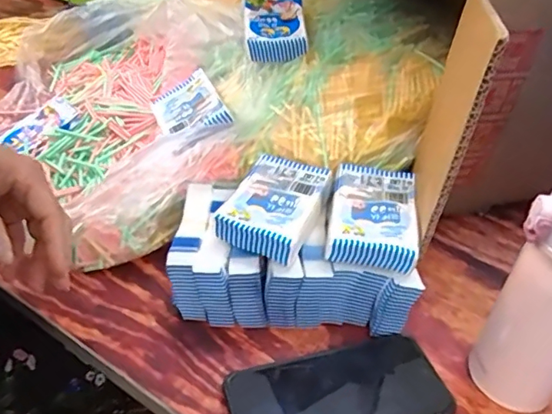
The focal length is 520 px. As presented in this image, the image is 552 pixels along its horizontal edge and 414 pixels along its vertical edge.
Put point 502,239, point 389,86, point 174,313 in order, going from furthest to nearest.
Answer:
point 502,239 → point 389,86 → point 174,313

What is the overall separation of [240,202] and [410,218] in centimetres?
14.1

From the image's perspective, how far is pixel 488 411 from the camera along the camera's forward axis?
402 mm

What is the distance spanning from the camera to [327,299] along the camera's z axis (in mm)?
433

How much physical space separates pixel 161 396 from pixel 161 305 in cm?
8.8

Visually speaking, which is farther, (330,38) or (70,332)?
(330,38)

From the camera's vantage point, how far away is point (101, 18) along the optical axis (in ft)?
2.390

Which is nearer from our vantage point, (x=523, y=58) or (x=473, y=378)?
(x=473, y=378)

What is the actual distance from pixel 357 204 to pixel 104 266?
9.32 inches

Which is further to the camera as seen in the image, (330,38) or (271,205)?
(330,38)

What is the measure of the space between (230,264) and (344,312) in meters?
0.109

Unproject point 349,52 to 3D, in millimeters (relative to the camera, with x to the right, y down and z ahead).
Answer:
(80, -167, 561)

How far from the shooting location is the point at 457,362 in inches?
17.11

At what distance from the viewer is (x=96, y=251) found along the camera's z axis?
481 mm

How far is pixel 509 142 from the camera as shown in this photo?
1.765ft

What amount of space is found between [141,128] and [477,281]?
15.66 inches

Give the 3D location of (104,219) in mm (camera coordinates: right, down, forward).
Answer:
(-151, 11, 455)

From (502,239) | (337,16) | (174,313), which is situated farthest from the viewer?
(337,16)

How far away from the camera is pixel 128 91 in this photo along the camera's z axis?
2.124 ft

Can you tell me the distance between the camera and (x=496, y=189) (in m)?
0.573

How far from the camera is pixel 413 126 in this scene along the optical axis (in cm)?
49.4

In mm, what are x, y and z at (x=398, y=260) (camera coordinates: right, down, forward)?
(96, 42, 405)

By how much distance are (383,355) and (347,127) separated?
0.213 m
